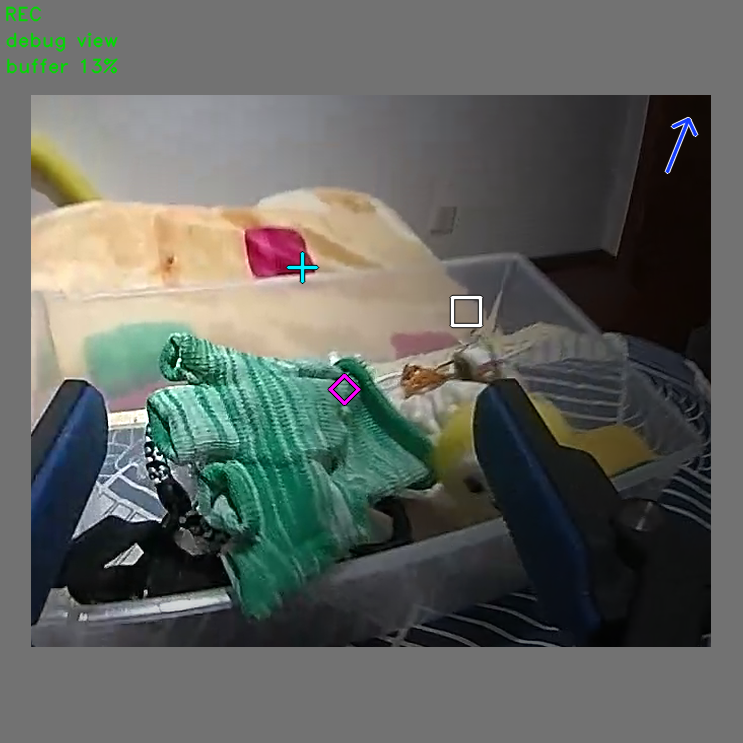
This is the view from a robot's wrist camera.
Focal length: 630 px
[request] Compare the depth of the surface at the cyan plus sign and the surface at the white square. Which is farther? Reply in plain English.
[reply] The surface at the cyan plus sign sits farther back.
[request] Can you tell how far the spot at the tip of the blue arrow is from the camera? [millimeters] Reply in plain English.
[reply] Maybe 1933 millimeters.
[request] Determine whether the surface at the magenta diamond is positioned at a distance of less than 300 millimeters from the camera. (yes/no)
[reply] yes
